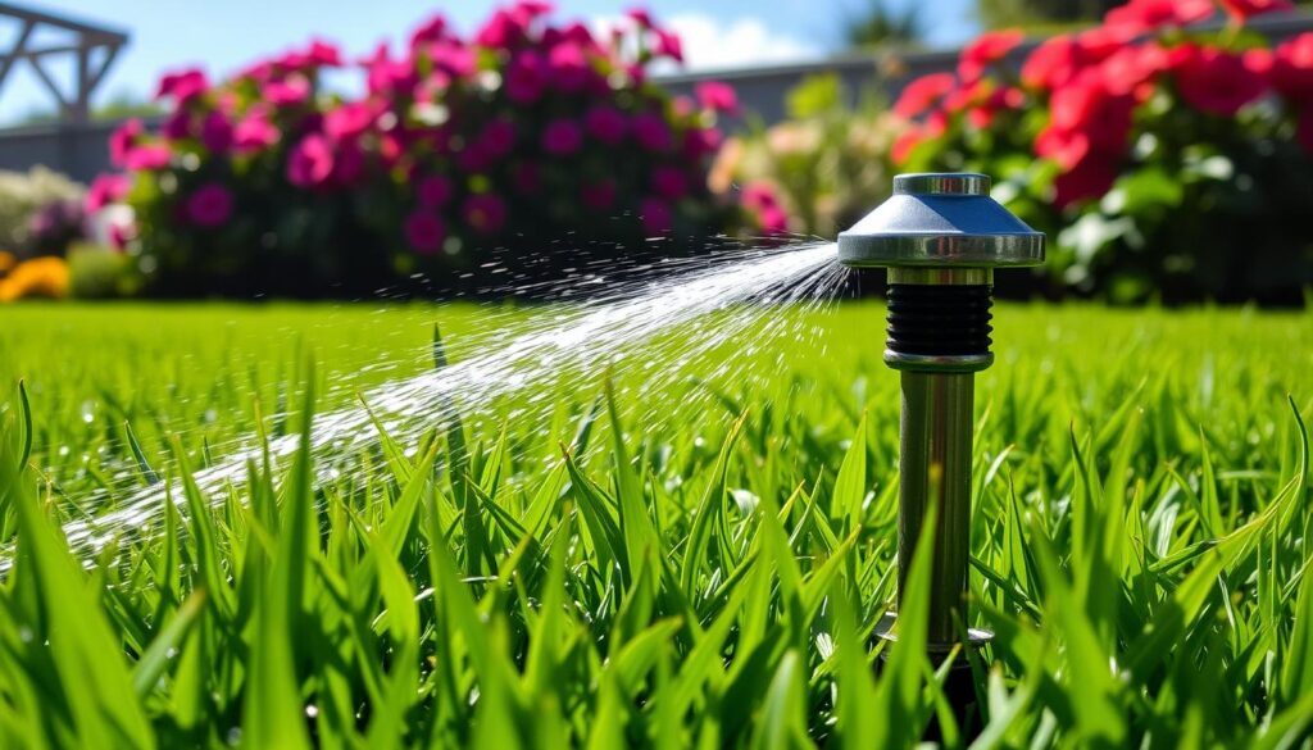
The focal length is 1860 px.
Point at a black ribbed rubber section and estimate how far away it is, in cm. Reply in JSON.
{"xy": [939, 319], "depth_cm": 47.1}
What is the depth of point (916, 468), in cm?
48.7
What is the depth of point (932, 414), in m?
0.484
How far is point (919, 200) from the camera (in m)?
0.477
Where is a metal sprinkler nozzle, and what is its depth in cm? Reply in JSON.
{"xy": [937, 359], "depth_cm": 46.9}
